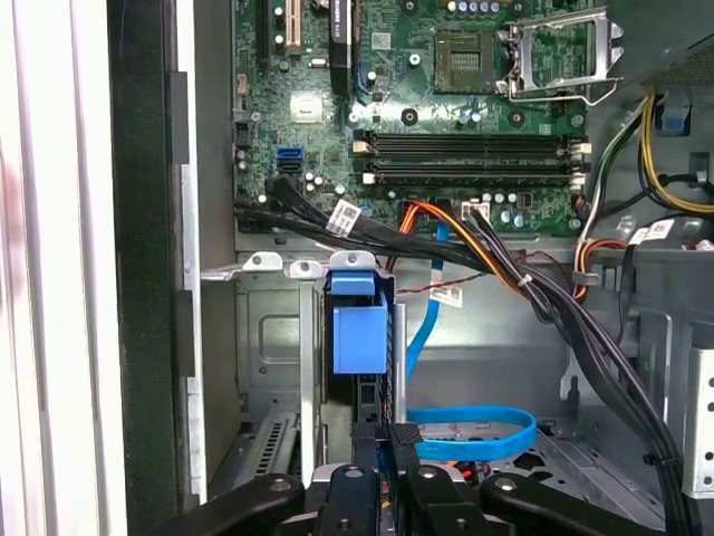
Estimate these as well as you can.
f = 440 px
the spot at x=596, y=60 camera range = 286 mm
the spot at x=34, y=488 z distance from camera = 334 mm
nearer of the spot at x=611, y=354 and the spot at x=519, y=506 = the spot at x=519, y=506
direct distance the spot at x=34, y=488–the spot at x=252, y=286 = 230 mm
distance between the spot at x=596, y=60 and the spot at x=611, y=354 = 191 mm
viewer distance to the spot at x=479, y=385 = 337 mm
